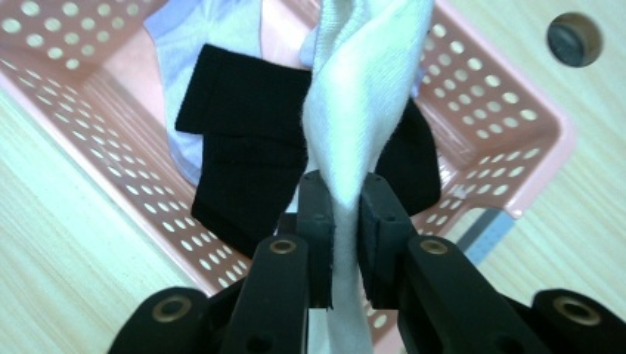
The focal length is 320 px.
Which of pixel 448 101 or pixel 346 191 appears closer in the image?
pixel 346 191

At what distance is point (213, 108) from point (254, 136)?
4.5cm

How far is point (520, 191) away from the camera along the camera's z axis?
0.576ft

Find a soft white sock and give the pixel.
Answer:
(362, 95)

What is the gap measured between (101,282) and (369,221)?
25.1cm

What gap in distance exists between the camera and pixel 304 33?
0.263 metres

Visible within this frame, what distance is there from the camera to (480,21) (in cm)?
26.9

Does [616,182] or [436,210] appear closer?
[436,210]

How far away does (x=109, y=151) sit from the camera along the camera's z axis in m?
0.200

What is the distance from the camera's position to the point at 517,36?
0.884 ft

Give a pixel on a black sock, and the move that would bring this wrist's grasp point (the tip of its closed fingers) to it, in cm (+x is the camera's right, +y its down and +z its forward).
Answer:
(251, 139), offset (-5.2, -3.3, 11.6)

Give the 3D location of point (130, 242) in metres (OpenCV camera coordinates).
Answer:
(-0.140, 0.051, 0.247)

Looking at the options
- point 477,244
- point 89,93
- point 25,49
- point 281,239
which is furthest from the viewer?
point 89,93

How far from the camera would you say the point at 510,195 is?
0.585 feet

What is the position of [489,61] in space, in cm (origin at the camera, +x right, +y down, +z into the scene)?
(10.3, -6.7, 18.6)

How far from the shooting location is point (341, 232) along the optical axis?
9.0cm

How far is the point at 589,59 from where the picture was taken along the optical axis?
0.275 metres

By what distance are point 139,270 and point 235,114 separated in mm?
141

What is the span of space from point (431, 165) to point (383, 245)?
0.615ft
